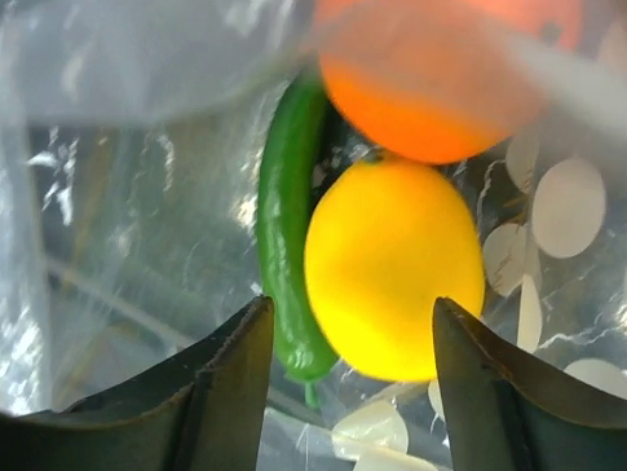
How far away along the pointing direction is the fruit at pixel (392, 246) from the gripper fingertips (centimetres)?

2.8 centimetres

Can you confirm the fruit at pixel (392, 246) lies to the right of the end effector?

yep

